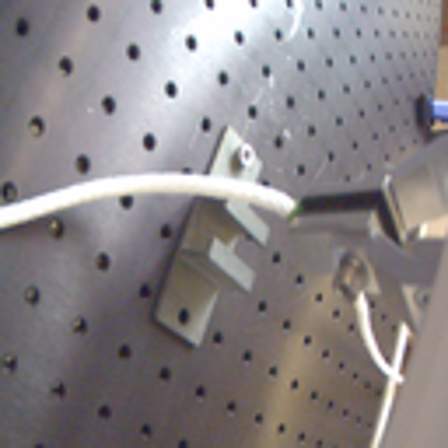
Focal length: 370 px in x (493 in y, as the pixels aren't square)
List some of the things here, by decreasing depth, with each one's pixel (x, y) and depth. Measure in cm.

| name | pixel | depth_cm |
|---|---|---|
| metal bracket | [204, 264] | 17.7 |
| white cable | [211, 187] | 14.4 |

